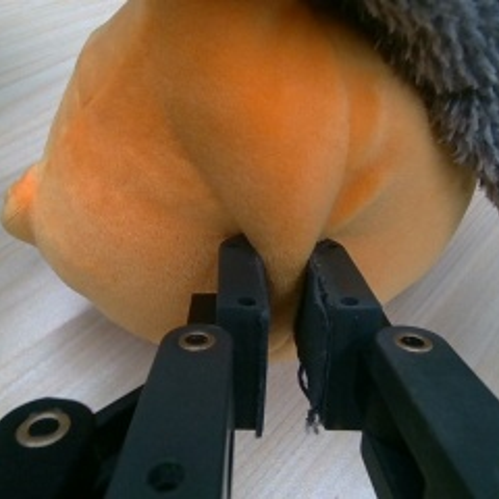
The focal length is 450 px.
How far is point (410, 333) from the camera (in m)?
0.073
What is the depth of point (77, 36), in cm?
27.0
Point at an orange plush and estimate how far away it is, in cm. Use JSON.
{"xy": [240, 125], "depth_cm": 9.8}
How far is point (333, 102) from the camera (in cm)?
10.1
